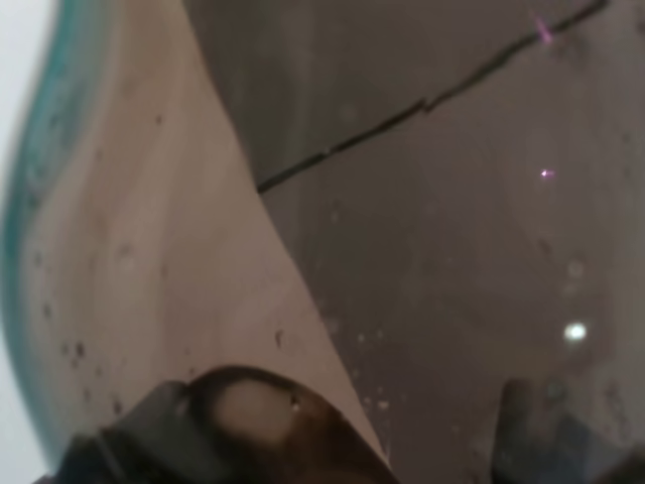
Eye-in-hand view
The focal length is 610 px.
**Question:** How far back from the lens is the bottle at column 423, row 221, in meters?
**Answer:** 0.295 m

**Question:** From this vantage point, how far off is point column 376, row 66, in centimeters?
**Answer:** 29.8 cm

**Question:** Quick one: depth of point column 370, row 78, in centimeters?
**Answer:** 29.7 cm

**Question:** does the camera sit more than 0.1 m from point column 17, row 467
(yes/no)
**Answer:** yes

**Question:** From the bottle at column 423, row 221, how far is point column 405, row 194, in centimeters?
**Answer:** 1.6 cm

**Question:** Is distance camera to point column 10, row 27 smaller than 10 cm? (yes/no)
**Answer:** no

